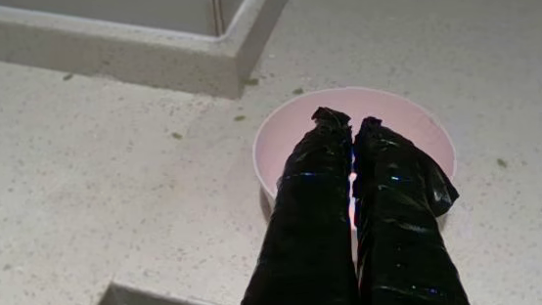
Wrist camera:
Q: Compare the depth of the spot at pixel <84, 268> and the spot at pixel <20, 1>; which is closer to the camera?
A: the spot at pixel <84, 268>
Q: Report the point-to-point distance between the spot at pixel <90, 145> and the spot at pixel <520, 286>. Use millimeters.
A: 308 mm
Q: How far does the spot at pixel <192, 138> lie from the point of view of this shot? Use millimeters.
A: 475 mm
